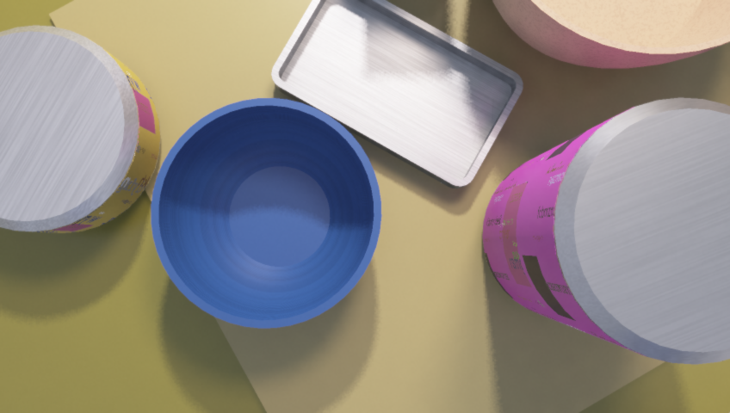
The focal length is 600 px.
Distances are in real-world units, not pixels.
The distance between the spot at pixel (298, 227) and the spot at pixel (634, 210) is 14.9 cm.
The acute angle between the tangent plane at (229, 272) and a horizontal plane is 47°.
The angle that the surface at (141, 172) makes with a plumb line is 0°.
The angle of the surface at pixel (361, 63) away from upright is 90°.
